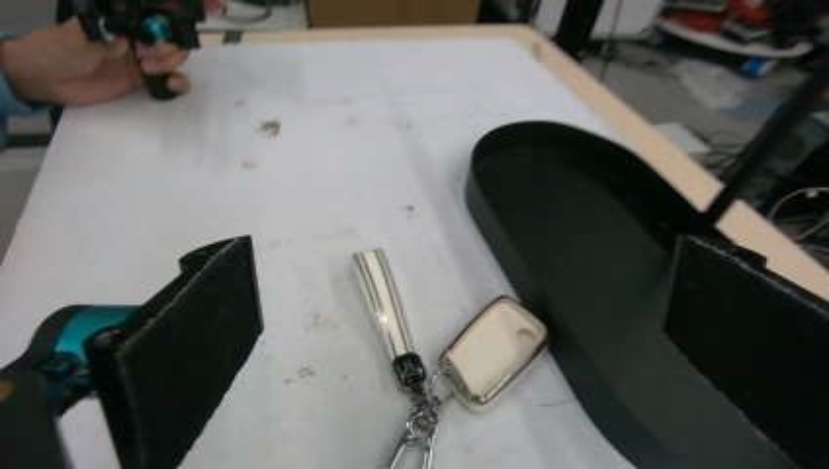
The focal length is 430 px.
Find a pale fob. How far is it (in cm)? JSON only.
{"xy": [499, 344], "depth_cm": 23.5}
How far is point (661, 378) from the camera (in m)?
0.247
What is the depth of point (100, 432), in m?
0.198
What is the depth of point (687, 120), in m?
1.948
